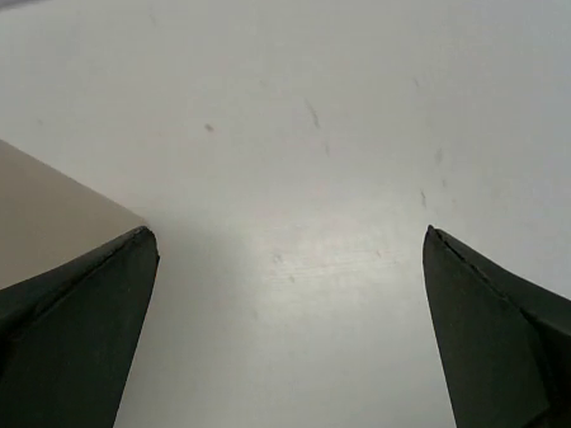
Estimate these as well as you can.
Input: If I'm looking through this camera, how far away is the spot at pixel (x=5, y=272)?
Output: 12.0 in
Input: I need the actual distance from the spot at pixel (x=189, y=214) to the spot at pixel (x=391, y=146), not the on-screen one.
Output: 8.2 in
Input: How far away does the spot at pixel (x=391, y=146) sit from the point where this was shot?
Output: 18.5 in
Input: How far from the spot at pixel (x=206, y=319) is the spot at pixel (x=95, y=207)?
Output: 5.8 in
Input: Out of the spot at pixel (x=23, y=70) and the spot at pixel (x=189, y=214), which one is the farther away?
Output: The spot at pixel (x=23, y=70)
